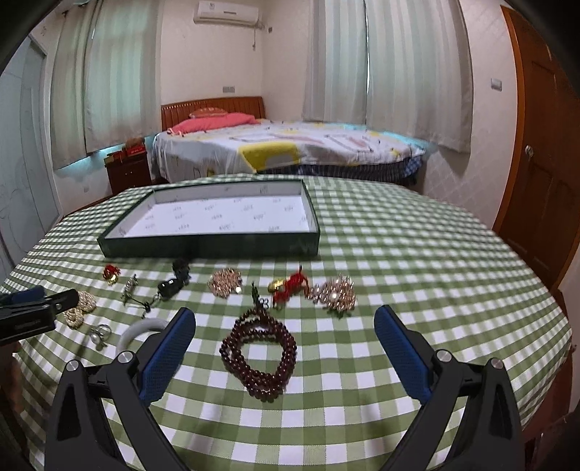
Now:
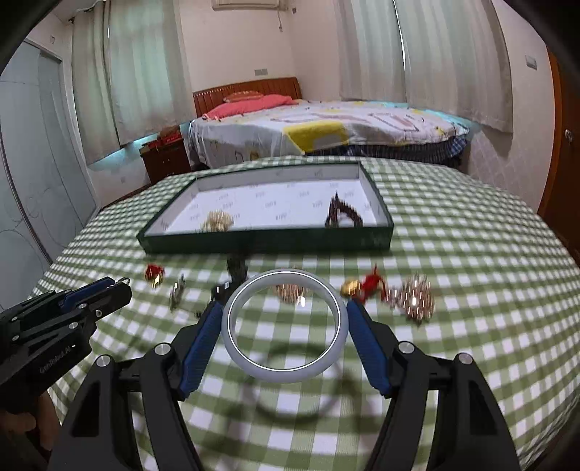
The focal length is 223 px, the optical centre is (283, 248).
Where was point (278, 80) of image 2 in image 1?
[244, 99]
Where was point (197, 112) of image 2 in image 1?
[163, 125]
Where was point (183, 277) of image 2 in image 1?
[135, 276]
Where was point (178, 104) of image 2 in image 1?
[146, 116]
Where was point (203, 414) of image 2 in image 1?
hidden
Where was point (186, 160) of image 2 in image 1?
[147, 173]
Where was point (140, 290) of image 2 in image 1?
[98, 288]
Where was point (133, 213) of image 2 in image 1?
[95, 220]
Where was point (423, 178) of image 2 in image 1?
[365, 194]
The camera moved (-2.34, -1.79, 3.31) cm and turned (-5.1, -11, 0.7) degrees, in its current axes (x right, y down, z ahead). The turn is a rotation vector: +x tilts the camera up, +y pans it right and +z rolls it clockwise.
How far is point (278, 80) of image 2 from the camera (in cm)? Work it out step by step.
Match in image 1: (244, 99)
Lens distortion: too large to triangulate
Estimated depth ≈ 223.7 cm
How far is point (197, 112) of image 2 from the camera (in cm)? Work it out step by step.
Match in image 1: (163, 125)
Lens distortion: too large to triangulate
Estimated depth ≈ 198.5 cm
